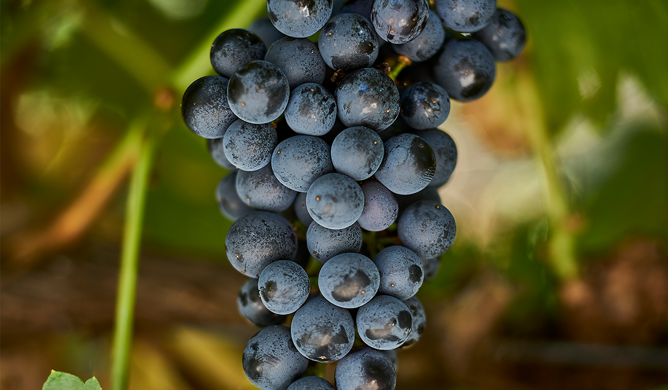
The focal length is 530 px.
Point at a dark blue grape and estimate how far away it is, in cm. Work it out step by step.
Location: (259, 242)
Edge pixels: (227, 254), (293, 229)
Size in pixels = √((293 - 227)² + (254 - 229)²) = 71 px
True size ≈ 1.5 cm
Depth = focal length × true size / size in pixels = 530 × 1.5 / 71 = 11.2 cm
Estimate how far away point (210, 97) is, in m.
0.11
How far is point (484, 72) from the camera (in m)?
0.13
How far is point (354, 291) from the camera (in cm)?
10.6
